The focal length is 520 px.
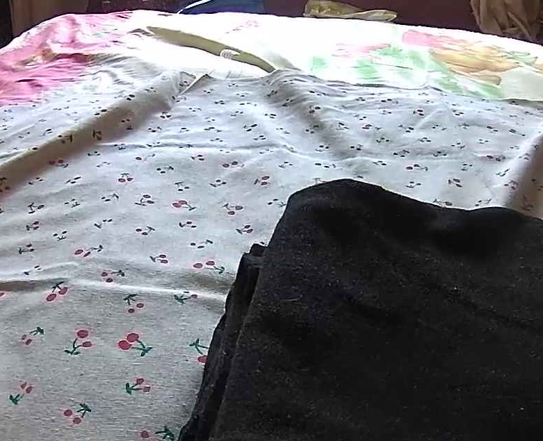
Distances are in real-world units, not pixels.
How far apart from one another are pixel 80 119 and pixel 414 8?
1755mm

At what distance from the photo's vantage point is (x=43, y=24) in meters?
1.200

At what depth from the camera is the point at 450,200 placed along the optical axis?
37.6 cm

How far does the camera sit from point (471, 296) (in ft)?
0.714

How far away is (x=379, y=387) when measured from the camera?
6.76 inches

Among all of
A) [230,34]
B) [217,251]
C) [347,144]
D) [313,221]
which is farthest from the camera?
[230,34]

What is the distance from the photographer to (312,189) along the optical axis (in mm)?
256

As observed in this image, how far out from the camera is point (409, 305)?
20.6cm

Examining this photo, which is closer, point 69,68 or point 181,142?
point 181,142

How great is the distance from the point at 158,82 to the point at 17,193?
0.225m

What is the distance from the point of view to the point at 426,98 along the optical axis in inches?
22.08

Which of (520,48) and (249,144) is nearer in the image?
(249,144)

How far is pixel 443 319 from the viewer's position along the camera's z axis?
0.670 ft

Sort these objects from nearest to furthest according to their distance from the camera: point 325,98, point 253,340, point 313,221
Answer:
point 253,340 < point 313,221 < point 325,98

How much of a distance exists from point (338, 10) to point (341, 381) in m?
1.942

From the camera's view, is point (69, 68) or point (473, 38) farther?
point (473, 38)

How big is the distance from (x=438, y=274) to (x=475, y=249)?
0.120ft

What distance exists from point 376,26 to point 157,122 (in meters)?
0.678

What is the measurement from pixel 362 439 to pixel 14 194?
349 millimetres

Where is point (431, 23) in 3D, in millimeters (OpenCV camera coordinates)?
(610, -819, 1908)

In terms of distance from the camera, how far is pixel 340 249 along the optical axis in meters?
0.226

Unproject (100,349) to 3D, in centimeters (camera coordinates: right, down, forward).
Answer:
(-8.5, 6.0, 24.0)

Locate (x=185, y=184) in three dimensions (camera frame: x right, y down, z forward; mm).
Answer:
(-66, -30, 402)
